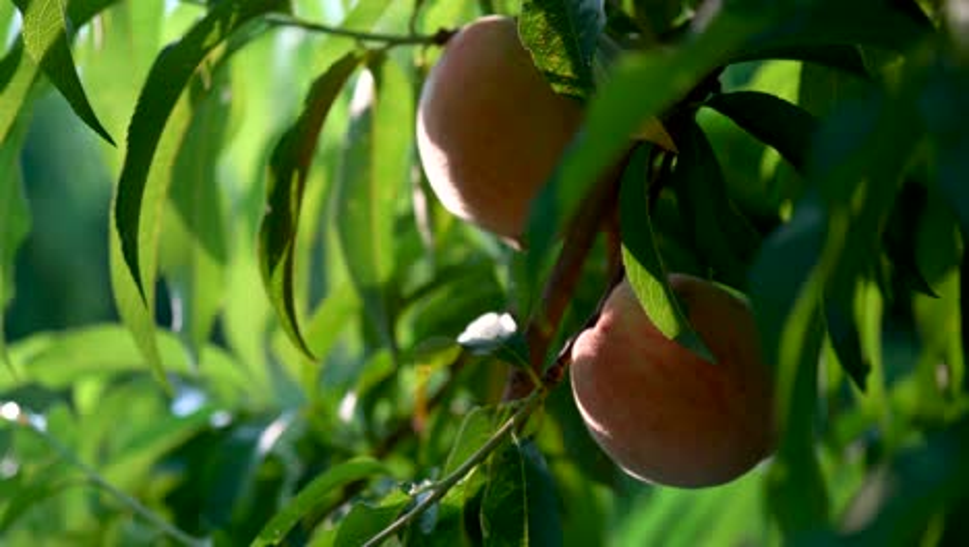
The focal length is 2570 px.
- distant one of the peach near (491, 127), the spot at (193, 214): the spot at (193, 214)
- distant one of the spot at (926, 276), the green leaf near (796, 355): the spot at (926, 276)
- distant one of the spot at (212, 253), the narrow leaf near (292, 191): the spot at (212, 253)
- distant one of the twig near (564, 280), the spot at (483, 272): the spot at (483, 272)
